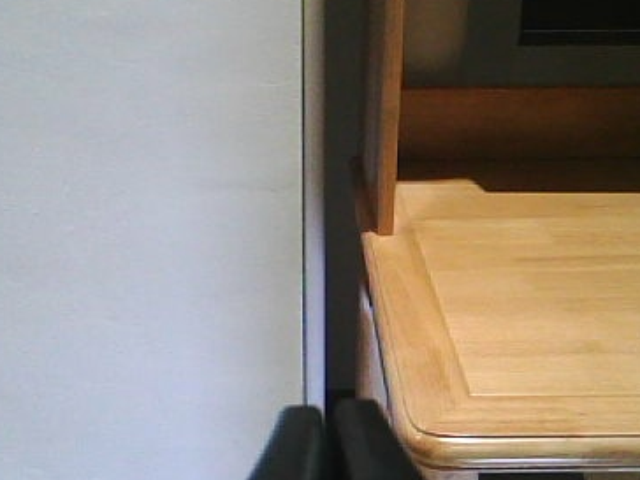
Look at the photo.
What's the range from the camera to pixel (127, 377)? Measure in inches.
32.4 inches
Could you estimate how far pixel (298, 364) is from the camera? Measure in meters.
0.821 meters
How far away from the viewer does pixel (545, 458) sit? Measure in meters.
0.489 meters
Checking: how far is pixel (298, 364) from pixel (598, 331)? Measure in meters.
0.310 meters
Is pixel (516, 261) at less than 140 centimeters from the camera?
Yes
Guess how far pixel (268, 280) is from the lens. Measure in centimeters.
78.5 centimeters
